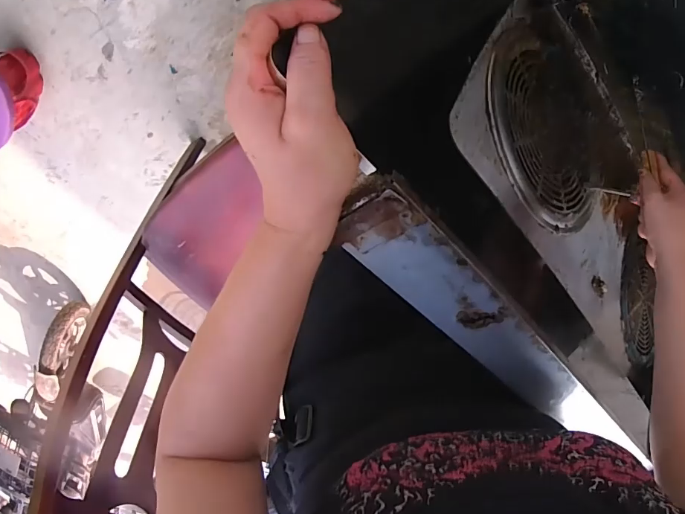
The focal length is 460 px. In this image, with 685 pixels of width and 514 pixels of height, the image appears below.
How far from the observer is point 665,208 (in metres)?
0.354

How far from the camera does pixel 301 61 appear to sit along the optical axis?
19.3cm

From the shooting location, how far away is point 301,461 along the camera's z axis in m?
0.410

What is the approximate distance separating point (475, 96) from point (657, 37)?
208 mm

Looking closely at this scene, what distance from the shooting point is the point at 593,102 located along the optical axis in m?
0.527

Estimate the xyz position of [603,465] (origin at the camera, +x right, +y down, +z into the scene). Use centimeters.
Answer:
(14.5, 11.9, 21.0)

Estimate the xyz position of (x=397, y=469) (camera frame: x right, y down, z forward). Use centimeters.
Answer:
(2.6, 11.4, 22.9)

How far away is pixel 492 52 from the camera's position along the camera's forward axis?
395 millimetres

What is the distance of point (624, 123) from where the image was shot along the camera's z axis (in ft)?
1.825

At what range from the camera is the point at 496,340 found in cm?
31.1

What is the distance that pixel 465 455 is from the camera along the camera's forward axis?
0.226m

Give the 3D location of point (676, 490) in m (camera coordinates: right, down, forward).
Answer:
(0.274, 0.196, 0.271)

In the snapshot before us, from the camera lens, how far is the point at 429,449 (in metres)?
0.238

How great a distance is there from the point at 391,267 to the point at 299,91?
0.130 metres

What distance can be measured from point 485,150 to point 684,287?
0.224m
